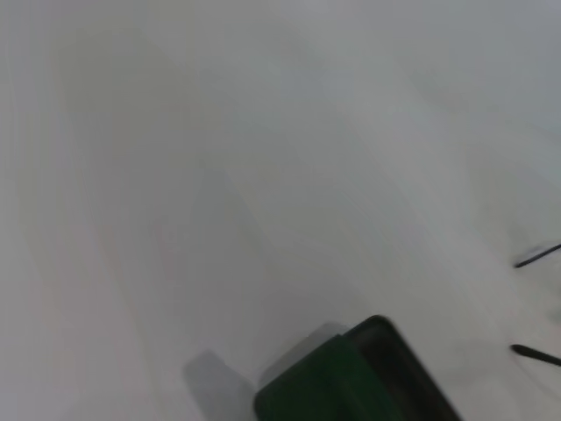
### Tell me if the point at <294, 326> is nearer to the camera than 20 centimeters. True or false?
false

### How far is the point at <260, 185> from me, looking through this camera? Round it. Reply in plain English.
Measured from the camera, the point at <260, 185> is 31 centimeters away.

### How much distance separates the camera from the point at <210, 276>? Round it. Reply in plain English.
From the viewpoint of this photo, the point at <210, 276> is 27 centimeters away.

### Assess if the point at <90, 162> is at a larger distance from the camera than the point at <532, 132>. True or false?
false

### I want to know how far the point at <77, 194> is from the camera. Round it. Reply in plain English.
The distance from the camera to the point at <77, 194> comes out to 26 centimeters.

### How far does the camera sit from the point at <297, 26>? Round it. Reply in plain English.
The point at <297, 26> has a depth from the camera of 41 centimeters.

